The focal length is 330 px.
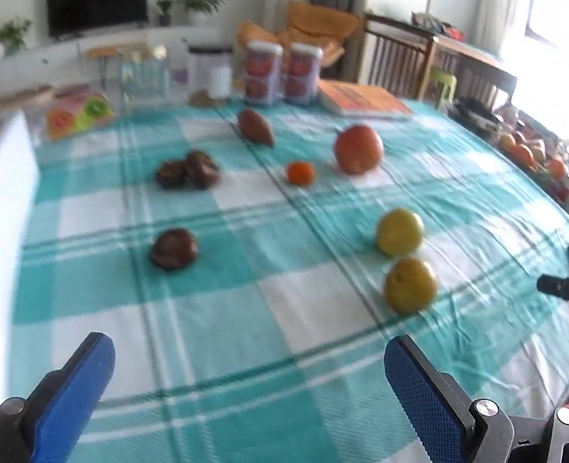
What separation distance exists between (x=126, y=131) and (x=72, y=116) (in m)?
0.099

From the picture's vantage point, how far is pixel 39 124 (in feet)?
1.303

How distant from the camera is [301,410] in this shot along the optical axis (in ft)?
0.653

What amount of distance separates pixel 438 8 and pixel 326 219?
3192mm

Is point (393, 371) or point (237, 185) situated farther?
point (237, 185)

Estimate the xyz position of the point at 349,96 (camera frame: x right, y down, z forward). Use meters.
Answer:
(0.143, -0.284, 0.652)

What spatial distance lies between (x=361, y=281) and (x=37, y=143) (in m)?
0.504

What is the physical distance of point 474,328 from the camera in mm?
272

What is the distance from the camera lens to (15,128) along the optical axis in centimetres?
26.0

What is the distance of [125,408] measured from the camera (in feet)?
0.578

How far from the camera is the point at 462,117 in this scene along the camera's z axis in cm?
90.1

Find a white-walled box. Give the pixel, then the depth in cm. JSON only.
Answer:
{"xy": [1, 209], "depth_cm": 21.7}

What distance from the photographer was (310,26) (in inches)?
84.22

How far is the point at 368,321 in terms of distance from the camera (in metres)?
0.264

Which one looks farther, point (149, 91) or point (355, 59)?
point (355, 59)

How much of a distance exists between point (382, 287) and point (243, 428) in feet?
0.581

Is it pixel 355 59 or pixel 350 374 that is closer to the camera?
pixel 350 374

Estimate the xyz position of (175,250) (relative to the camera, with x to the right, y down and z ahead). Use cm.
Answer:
(-9.1, 1.5, 26.5)
